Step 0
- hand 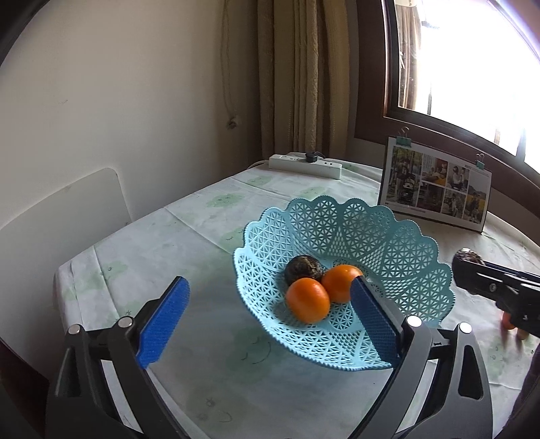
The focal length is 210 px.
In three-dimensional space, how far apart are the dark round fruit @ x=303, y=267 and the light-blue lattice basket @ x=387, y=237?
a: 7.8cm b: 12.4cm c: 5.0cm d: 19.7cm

b

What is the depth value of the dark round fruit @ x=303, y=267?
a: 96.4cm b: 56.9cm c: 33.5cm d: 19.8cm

d

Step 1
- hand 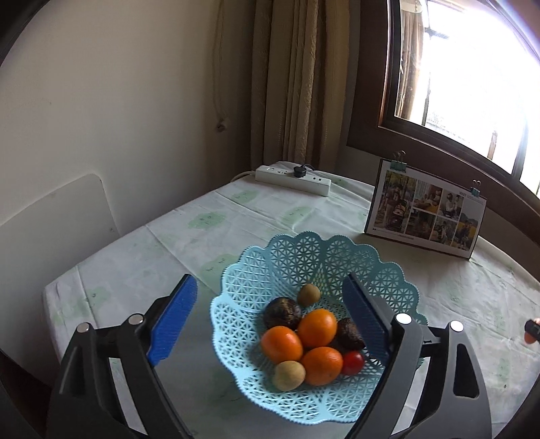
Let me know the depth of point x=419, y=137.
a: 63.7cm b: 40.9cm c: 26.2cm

a

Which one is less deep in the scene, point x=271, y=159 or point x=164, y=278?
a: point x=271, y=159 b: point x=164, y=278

b

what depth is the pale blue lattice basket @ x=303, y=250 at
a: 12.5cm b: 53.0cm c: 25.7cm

c

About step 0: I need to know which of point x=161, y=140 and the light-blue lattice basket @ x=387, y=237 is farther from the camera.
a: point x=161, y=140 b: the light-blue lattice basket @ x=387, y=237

a

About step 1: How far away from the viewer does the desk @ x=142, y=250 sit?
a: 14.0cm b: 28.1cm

b

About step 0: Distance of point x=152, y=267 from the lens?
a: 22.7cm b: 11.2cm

a

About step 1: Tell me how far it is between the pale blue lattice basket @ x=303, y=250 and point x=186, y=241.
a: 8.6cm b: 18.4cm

b

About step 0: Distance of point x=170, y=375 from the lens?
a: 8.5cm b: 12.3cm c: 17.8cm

b

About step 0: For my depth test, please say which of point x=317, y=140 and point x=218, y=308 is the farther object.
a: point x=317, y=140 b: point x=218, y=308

a

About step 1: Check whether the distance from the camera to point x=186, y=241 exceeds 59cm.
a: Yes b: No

b

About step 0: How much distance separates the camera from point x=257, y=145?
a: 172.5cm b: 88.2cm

b

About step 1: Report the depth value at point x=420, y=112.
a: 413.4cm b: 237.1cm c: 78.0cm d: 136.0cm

c

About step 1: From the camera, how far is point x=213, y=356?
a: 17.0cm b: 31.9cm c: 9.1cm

a

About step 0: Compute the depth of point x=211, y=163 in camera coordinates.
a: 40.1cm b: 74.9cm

b

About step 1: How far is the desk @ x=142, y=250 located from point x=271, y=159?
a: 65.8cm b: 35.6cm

a

